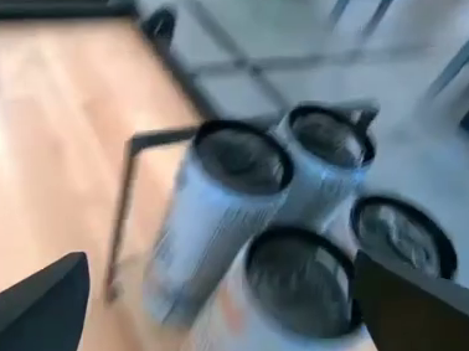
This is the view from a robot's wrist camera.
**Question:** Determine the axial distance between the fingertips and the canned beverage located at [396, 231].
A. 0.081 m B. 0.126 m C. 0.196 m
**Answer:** A. 0.081 m

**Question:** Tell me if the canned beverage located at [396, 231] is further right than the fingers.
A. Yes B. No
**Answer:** A. Yes

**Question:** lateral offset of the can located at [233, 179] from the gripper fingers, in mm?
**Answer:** 15 mm to the right

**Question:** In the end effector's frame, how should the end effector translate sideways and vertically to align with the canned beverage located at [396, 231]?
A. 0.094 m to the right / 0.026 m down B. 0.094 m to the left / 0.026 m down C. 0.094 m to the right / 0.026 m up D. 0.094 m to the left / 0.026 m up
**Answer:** A. 0.094 m to the right / 0.026 m down

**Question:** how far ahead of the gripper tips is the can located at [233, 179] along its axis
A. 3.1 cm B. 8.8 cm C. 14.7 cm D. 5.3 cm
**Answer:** B. 8.8 cm

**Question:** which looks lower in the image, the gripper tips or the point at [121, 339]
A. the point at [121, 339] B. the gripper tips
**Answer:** A. the point at [121, 339]

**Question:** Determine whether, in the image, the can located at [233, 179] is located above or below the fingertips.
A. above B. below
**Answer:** A. above

